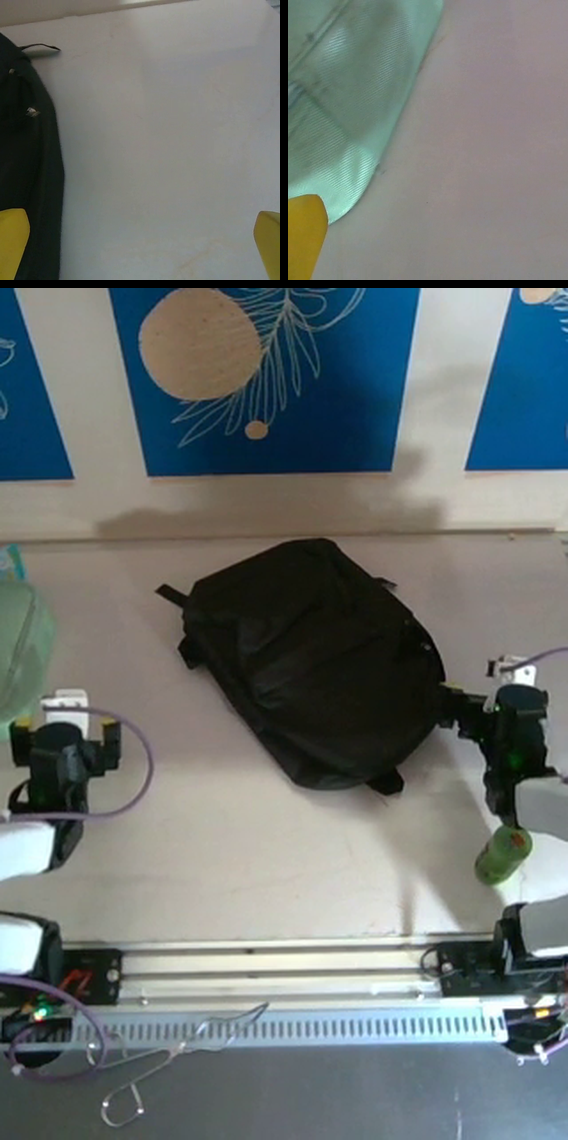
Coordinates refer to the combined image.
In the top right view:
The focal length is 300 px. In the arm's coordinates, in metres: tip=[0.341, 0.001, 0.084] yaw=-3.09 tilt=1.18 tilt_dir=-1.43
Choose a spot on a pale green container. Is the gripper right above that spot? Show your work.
Pale green container: pixel (317, 70)
Spot straight below the gripper: (501, 262)
Error right in the image ≈ -0.078 m
Error up in the image ≈ 0.074 m
Image right, in the arm's axes = (cos(yaw), sin(yaw)) = (cos(-3.09), sin(-3.09)) = (-0.999, -0.052)
Image up, in the arm's axes = (-sin(yaw), cos(yaw)) = (0.052, -0.999)
Move = error right * image right + error up * image up = -0.078 * (-0.999, -0.052) + 0.074 * (0.052, -0.999) = (0.082, -0.070) m
Goal = tip + move = (0.341, 0.001) + (0.082, -0.070) = (0.423, -0.069) m
Distance to move = sqrt(0.082^2 + (-0.070)^2) = 0.108 m
Lined up (within 0.02 m)? 0.108 >= 0.02, so no
